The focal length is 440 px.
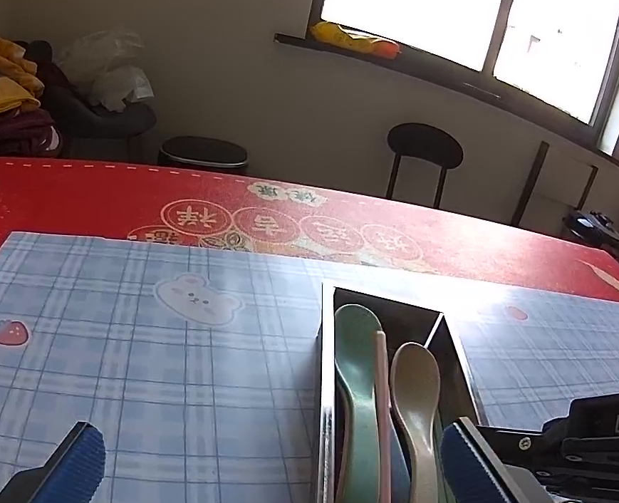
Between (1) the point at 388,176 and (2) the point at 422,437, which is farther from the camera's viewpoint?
(1) the point at 388,176

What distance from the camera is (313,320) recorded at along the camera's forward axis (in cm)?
32.5

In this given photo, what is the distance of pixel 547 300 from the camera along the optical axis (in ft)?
1.562

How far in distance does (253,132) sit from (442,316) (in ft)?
3.418

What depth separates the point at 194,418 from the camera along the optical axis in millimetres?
216

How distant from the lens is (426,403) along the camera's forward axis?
24.3cm

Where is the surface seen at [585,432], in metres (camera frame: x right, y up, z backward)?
(0.082, -0.049, -0.102)

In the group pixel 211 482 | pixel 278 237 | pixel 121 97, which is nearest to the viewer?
pixel 211 482

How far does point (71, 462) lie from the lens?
80mm

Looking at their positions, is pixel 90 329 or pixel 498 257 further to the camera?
pixel 498 257

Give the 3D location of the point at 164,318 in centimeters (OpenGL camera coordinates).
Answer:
(-9.8, -4.4, -28.4)

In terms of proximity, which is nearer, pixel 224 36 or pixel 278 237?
pixel 278 237

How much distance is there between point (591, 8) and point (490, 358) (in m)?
1.893

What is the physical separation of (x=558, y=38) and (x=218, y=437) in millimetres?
1898

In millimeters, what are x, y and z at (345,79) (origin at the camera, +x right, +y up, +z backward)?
(113, 507, -1221)

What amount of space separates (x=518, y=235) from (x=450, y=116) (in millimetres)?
802

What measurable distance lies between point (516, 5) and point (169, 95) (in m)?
1.290

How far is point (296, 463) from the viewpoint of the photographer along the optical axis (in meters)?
0.208

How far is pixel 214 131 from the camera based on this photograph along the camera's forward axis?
120.4cm

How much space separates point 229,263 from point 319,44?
99.3cm

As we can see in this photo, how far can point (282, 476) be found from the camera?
7.77 inches

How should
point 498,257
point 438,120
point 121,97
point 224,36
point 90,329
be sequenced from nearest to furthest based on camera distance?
point 90,329, point 498,257, point 121,97, point 224,36, point 438,120

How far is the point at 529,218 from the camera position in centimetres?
160.5
